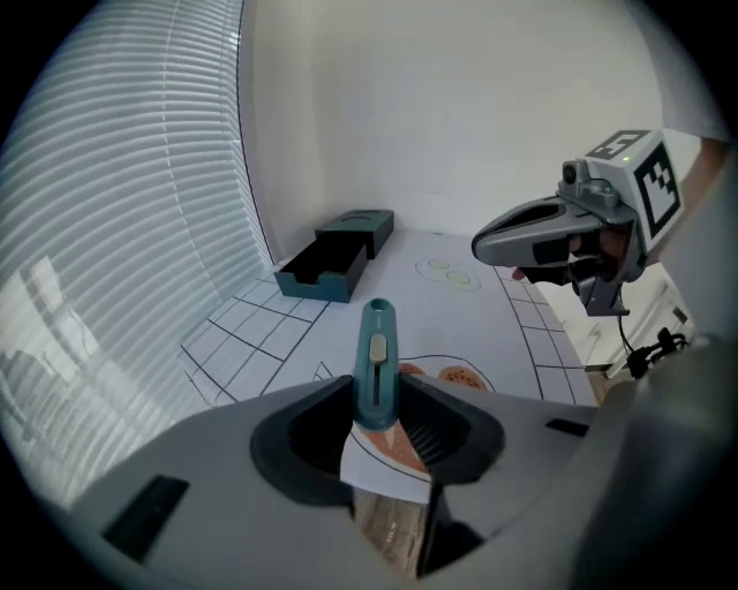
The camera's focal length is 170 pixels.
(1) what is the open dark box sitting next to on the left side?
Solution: the window blinds
(2) camera to the teal plastic utility knife near (377,358) distance pls
(in cm)
Solution: 10.6
(3) Verify: width of the teal plastic utility knife near (377,358) > 5 centimeters? Yes or no?
Solution: No
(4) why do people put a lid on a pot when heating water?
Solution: the lid traps heat so the water boils faster.
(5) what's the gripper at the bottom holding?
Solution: it's holding a teal utility knife with a pale slider.
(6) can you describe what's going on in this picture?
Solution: a gripper is seen up close over a white surface with drawings and grid lines on it, next to a window with blinds. there's an open dark box towards the back, and a second gripper with a black and white marker cube is being held on the right.
